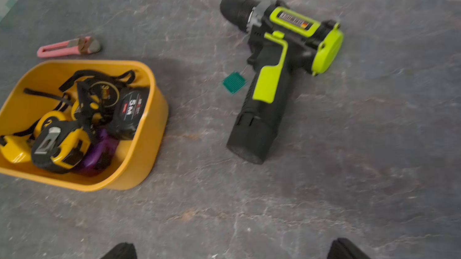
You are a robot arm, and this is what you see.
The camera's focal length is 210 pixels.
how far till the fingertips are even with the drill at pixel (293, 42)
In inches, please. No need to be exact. 9 inches
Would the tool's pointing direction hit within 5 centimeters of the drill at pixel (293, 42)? No
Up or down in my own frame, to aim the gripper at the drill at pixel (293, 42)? Up
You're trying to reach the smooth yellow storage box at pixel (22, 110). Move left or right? Left
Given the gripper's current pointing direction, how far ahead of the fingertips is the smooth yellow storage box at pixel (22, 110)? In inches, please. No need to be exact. 10 inches
